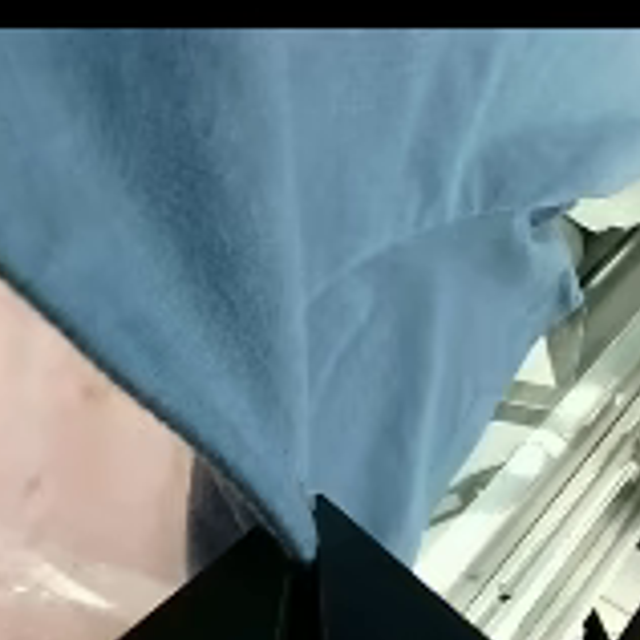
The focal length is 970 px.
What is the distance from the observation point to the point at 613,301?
502 millimetres

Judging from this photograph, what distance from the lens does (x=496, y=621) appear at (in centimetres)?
48.8

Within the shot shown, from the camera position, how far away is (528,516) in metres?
0.498

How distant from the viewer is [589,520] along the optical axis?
53.1 centimetres

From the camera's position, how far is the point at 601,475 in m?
0.548

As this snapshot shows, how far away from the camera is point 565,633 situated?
0.617 metres

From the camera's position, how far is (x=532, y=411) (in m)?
0.449

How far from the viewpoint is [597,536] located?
0.654 metres

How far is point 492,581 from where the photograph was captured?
1.581 feet

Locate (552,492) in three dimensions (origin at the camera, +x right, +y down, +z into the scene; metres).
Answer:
(0.124, 0.092, 0.516)
